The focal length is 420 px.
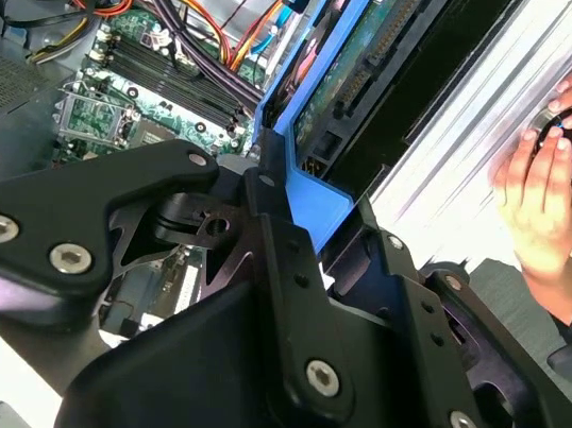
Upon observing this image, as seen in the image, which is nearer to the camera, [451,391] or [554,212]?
[451,391]

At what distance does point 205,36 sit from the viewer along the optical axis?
390mm

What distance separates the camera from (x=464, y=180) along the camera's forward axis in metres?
0.489

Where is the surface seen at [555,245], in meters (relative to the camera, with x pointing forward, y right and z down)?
(0.467, 0.295, 0.035)

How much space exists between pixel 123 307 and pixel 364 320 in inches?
14.14

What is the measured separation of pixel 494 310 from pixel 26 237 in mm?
1986

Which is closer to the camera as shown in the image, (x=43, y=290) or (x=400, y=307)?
(x=43, y=290)

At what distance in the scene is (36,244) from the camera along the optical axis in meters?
0.064

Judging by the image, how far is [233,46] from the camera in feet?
1.330

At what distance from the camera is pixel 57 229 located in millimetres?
68

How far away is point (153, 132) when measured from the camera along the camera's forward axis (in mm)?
433

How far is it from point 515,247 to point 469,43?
18.80 inches

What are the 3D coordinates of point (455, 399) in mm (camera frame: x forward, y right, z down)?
(75, 30, 32)

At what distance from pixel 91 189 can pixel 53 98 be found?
1.196ft

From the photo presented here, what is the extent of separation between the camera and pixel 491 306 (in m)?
1.767

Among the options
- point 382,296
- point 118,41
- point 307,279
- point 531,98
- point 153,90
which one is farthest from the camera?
point 531,98

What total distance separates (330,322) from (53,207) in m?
0.053

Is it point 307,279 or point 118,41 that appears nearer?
point 307,279

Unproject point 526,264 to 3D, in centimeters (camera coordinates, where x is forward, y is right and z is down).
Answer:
(51.2, 28.9, 6.1)

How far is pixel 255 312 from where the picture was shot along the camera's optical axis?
0.078 m

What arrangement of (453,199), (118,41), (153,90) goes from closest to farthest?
1. (118,41)
2. (153,90)
3. (453,199)

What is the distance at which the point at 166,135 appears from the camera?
0.431 metres

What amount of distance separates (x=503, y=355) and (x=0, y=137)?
0.353m
